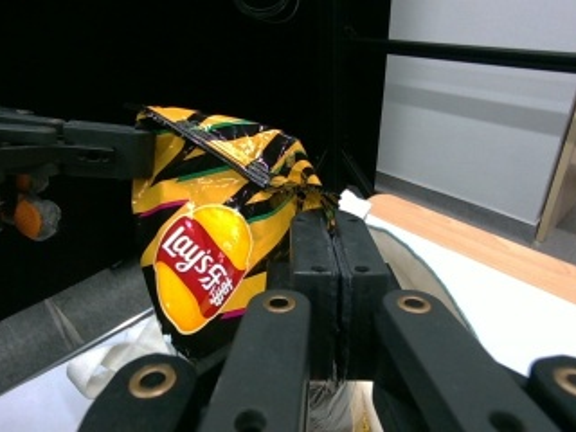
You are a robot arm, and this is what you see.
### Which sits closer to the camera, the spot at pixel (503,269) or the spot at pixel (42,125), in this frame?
The spot at pixel (42,125).

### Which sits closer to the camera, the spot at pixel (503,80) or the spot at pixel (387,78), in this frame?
The spot at pixel (503,80).

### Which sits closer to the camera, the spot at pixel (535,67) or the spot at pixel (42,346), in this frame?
The spot at pixel (535,67).

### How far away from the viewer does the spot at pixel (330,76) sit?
1421 mm.

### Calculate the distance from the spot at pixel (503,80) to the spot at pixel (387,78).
453 mm.

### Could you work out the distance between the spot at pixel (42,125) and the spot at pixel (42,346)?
1243 mm.

